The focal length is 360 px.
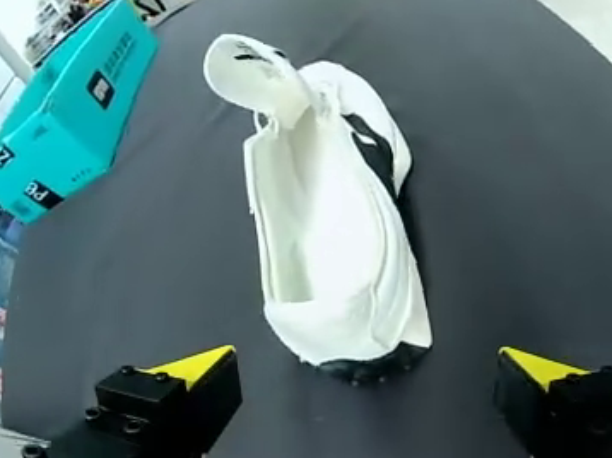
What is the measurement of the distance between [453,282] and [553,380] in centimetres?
17.5

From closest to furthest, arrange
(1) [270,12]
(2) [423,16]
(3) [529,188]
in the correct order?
(3) [529,188] < (2) [423,16] < (1) [270,12]

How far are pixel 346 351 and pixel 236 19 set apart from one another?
655mm

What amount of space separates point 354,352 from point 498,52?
0.361m

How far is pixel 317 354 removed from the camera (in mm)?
171

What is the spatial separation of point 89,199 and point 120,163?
74 millimetres

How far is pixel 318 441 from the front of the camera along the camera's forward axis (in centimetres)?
22.3

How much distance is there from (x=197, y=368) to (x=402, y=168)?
9.42 inches

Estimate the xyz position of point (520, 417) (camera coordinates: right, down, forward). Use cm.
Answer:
(5.9, 5.6, 8.1)

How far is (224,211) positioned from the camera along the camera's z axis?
1.169 feet

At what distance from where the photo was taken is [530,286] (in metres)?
0.215

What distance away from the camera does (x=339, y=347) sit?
16.7 cm

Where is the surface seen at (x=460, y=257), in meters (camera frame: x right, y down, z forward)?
(0.112, 0.021, 0.246)

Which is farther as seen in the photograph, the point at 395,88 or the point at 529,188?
the point at 395,88

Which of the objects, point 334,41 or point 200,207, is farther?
point 334,41

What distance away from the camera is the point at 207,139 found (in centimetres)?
42.8

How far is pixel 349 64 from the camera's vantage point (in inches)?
15.80

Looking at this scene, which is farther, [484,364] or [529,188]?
[529,188]

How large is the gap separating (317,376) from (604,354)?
0.205 meters

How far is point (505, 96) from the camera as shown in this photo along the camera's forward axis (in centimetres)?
29.9

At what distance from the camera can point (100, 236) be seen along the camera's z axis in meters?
0.427

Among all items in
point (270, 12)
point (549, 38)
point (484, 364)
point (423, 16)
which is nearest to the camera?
point (484, 364)

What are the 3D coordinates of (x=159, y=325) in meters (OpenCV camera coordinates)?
(-0.144, 0.092, 0.321)
